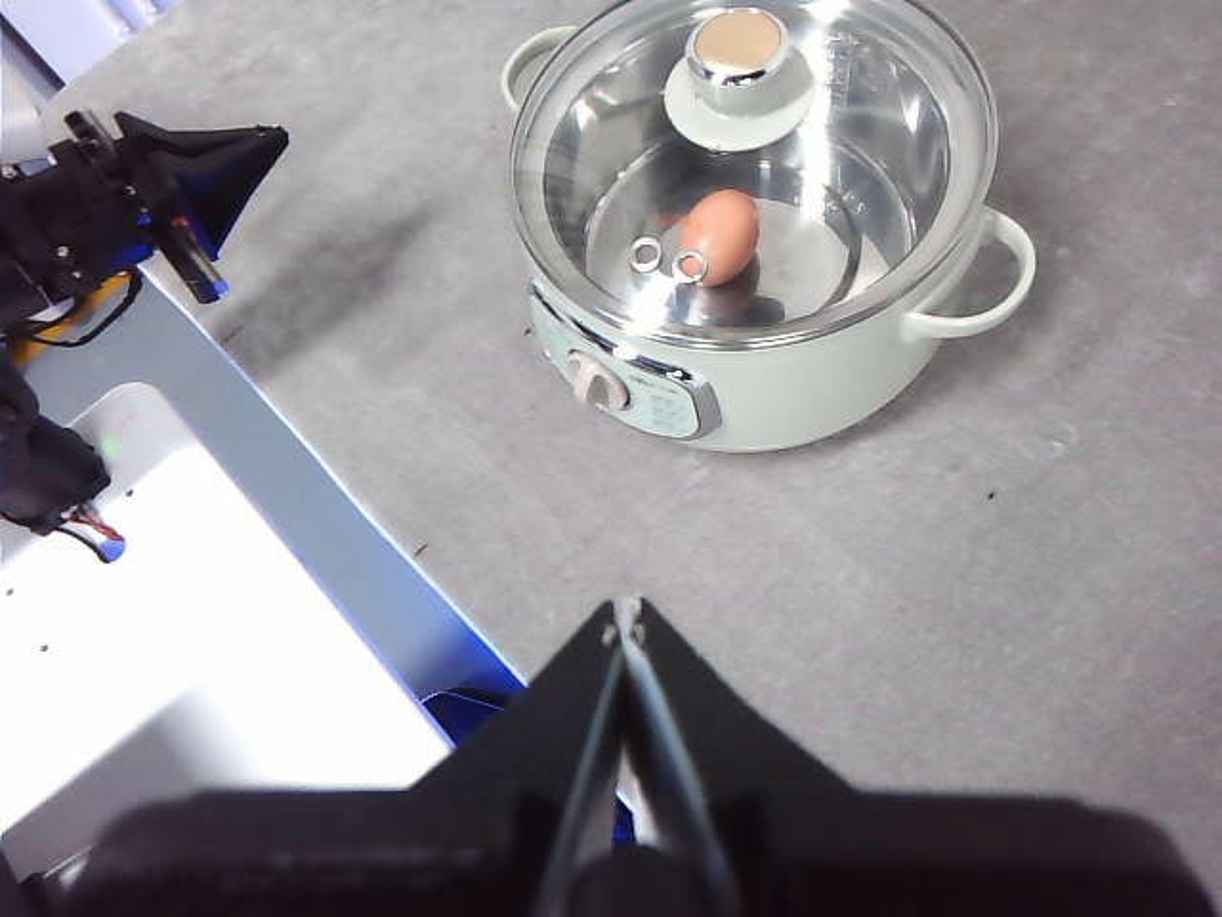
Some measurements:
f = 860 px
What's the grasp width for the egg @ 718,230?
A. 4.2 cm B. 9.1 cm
A. 4.2 cm
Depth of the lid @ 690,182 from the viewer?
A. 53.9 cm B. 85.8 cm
A. 53.9 cm
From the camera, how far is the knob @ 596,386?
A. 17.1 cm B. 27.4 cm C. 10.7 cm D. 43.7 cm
D. 43.7 cm
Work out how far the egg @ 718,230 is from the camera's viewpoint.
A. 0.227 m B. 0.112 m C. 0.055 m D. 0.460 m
D. 0.460 m
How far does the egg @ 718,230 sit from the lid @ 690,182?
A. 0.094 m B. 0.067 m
A. 0.094 m
